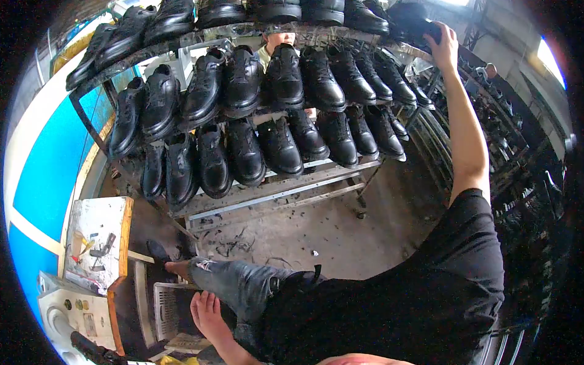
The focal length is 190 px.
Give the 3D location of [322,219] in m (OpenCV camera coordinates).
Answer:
(0.226, 0.268, 1.349)

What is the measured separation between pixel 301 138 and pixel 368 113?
361mm

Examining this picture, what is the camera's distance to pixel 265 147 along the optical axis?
0.61 meters

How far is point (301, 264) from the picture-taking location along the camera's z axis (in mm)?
1153

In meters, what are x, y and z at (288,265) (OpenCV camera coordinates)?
(-0.020, 0.547, 1.151)

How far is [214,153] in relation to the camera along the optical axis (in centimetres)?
55.8

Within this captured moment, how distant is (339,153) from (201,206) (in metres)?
0.79

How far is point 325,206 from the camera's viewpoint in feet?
4.53

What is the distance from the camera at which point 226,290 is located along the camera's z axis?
1.813ft

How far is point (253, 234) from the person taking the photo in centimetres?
124.9

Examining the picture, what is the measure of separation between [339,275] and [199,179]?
3.528 ft

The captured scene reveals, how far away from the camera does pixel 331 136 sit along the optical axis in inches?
25.93

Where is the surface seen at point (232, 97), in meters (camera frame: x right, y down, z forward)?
(-0.149, -0.214, 0.421)

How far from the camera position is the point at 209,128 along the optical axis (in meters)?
0.57

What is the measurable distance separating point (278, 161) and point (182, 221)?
2.511 ft

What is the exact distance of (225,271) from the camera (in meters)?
0.57
